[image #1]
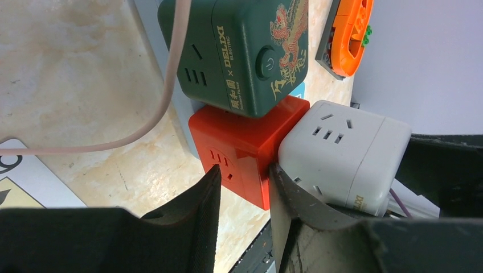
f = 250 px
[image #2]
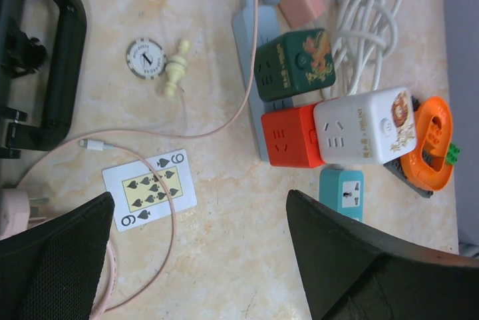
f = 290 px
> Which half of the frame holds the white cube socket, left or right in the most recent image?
right
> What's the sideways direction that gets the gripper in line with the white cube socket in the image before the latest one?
right
